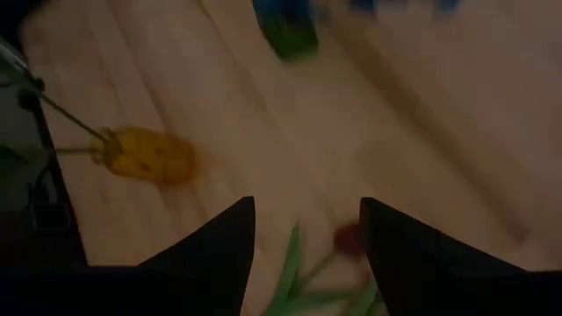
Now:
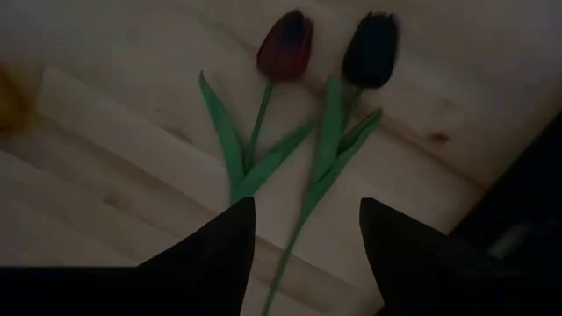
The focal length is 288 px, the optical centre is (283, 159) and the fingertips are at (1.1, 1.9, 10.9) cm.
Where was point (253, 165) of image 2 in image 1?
[295, 297]
